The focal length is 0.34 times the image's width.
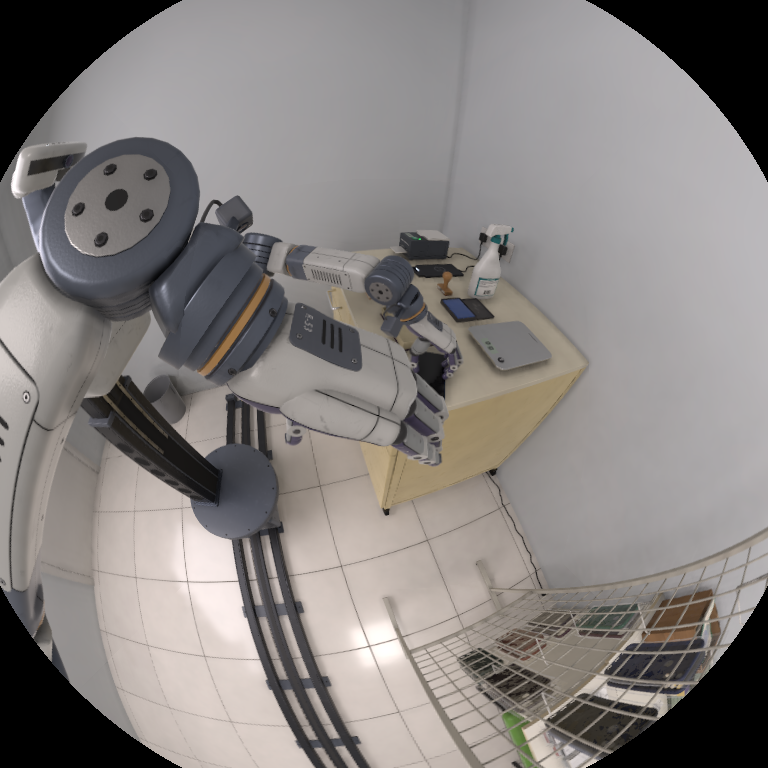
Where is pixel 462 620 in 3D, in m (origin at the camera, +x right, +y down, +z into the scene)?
(0.363, 1.093, 0.818)

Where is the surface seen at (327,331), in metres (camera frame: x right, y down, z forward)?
(-0.029, -0.027, 0.130)

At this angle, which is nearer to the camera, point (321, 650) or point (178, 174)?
point (178, 174)

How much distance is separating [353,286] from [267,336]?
37.8 centimetres

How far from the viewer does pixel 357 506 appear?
1194 millimetres

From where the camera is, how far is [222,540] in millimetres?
988

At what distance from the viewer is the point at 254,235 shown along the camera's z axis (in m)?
0.443

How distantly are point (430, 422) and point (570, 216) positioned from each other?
88.5 cm

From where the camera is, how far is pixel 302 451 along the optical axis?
4.489 ft

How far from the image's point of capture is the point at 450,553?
1048mm

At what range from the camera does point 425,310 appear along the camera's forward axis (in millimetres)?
457

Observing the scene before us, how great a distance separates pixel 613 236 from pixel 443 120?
990 mm

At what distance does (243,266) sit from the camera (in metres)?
0.085

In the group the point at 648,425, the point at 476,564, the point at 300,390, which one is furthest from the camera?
the point at 476,564

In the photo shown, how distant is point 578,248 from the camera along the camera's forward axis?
58.3 centimetres

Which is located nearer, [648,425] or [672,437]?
[672,437]

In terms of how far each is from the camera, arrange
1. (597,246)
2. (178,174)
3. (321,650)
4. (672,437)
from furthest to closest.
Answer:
1. (321,650)
2. (597,246)
3. (672,437)
4. (178,174)

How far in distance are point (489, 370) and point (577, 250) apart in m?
0.524

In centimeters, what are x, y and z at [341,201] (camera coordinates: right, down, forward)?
(-20.3, -87.1, 102.7)

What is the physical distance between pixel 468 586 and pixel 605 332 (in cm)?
120.0

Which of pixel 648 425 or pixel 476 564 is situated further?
pixel 476 564

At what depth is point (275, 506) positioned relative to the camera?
945 millimetres

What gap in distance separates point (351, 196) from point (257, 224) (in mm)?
466
